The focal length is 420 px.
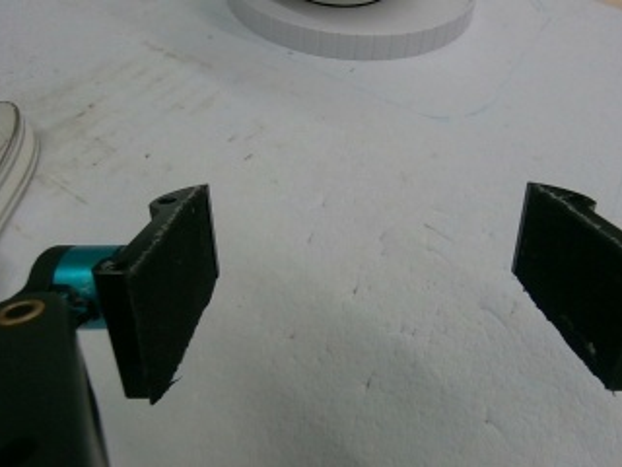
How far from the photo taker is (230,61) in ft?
0.775

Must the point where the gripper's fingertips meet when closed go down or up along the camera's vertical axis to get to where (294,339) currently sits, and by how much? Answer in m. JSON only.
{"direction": "down", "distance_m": 0.028}

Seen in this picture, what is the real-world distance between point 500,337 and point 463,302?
17mm

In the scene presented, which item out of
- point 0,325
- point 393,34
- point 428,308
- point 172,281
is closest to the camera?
point 0,325

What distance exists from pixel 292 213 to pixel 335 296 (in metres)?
0.041

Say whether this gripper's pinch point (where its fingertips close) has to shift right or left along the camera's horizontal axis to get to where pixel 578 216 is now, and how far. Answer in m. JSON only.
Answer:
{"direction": "right", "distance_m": 0.041}

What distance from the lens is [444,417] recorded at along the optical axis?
0.124 meters

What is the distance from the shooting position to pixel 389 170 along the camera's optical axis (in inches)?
7.36

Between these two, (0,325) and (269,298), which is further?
(269,298)

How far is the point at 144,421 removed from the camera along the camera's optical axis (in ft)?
0.406

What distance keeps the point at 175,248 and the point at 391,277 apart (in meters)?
0.088

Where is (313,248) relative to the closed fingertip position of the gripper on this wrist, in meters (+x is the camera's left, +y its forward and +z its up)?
(0.013, 0.049, 0.001)

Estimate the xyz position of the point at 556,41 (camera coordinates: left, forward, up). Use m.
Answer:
(-0.157, 0.260, 0.123)

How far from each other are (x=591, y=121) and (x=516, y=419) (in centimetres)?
16.6

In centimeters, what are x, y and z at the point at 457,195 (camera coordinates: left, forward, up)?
(-6.3, 17.8, 1.6)

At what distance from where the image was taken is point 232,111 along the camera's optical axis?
20.9cm

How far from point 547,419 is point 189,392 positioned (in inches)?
4.26

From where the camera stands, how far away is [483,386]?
0.425 ft

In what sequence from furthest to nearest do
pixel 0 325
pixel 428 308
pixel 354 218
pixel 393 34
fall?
pixel 393 34 → pixel 354 218 → pixel 428 308 → pixel 0 325

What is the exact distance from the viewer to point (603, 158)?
19.4cm

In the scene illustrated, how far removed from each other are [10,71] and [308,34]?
15.7 centimetres

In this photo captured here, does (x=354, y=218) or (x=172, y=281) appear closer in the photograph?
(x=172, y=281)

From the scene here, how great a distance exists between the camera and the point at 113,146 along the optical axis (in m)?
0.193

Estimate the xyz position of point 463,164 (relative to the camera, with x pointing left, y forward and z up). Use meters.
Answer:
(-0.070, 0.190, 0.032)

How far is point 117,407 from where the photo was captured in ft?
0.414

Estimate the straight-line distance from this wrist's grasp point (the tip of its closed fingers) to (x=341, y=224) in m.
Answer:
0.057
